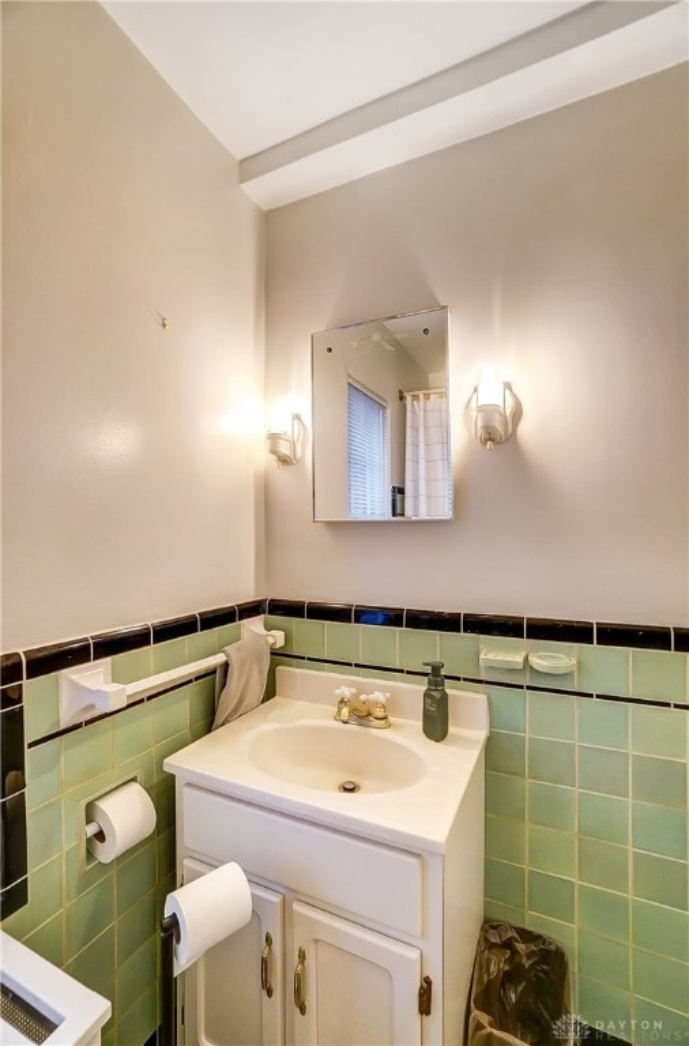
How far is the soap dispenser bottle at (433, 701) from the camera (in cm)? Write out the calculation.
Edge pixels: (435, 660), (435, 742)
Physical span: about 22.5 cm
Apparent span = 742 - 660 = 82 px
Focal length: about 440 px
Distance from the camera = focal length * physical span / apparent span = 440 * 22.5 / 82 = 120.7 cm
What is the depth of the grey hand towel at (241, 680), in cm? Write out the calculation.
Edge pixels: (248, 630), (236, 719)
Physical span: about 28.3 cm
Apparent span = sqrt((248 - 236)^2 + (719 - 630)^2) = 90 px
Distance from the camera = focal length * physical span / apparent span = 440 * 28.3 / 90 = 138.4 cm
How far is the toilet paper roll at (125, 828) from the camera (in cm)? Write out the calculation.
Edge pixels: (86, 841), (152, 801)
Physical span: about 17.7 cm
Apparent span = sqrt((152 - 86)^2 + (841 - 801)^2) = 77 px
Distance from the camera = focal length * physical span / apparent span = 440 * 17.7 / 77 = 101.1 cm
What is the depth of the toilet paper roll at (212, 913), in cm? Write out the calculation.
Edge pixels: (237, 864), (174, 976)
Physical span: about 24.5 cm
Apparent span = sqrt((237 - 174)^2 + (976 - 864)^2) = 129 px
Distance from the camera = focal length * physical span / apparent span = 440 * 24.5 / 129 = 83.6 cm
